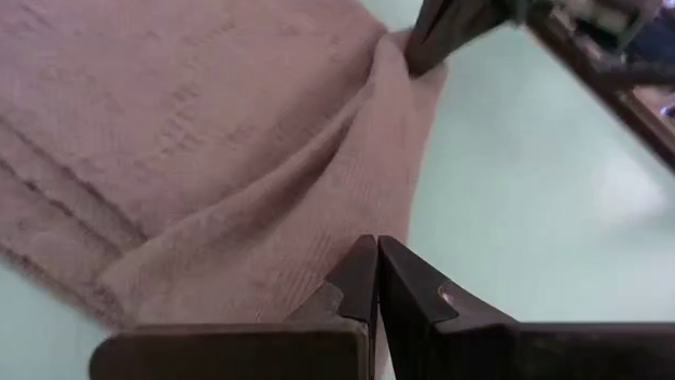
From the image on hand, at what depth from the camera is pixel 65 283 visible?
0.438 feet

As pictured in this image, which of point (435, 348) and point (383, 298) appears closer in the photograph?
point (435, 348)

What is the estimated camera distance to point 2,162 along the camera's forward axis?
5.78 inches

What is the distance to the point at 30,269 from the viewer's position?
13.3 cm

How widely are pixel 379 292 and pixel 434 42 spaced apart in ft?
0.644

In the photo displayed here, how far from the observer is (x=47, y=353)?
12.3 cm

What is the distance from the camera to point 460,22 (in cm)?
22.3

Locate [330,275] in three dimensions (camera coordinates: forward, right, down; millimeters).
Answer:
(77, -2, 19)

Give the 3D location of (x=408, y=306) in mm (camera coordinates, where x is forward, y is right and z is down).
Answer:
(71, 14, 24)

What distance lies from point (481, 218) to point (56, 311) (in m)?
0.262

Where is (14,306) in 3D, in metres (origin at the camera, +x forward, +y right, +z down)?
(0.126, -0.116, 0.042)

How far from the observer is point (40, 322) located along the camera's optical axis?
127 mm

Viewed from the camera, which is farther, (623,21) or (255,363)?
(623,21)

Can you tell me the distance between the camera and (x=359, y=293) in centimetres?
6.9

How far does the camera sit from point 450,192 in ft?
0.896

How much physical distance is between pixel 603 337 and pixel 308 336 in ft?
0.098

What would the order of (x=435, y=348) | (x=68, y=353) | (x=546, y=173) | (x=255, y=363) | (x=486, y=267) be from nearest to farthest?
1. (x=255, y=363)
2. (x=435, y=348)
3. (x=68, y=353)
4. (x=486, y=267)
5. (x=546, y=173)

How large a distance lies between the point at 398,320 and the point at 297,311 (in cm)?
2.8

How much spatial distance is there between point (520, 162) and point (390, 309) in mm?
310

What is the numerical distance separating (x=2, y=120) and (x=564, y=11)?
0.297m

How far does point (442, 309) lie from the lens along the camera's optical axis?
0.203ft

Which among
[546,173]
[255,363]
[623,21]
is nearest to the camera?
[255,363]

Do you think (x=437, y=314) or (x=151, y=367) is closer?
(x=151, y=367)
